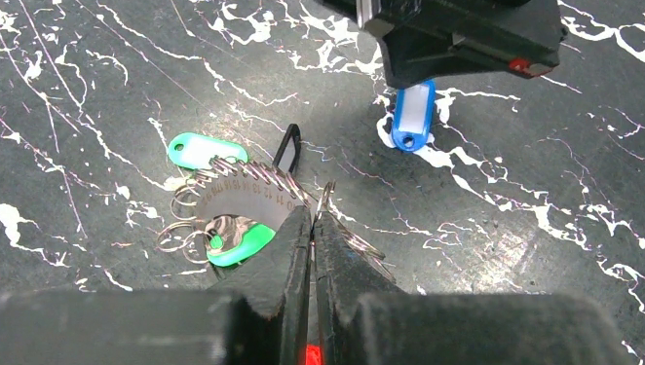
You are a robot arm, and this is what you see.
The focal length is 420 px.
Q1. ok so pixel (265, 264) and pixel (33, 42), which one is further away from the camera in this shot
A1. pixel (33, 42)

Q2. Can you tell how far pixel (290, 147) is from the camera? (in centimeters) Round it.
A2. 24 centimetres

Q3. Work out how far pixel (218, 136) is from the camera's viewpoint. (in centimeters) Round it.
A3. 26 centimetres

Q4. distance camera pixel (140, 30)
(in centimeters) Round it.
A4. 28 centimetres

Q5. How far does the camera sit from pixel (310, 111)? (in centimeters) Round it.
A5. 26 centimetres

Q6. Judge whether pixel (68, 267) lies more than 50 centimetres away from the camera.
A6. no

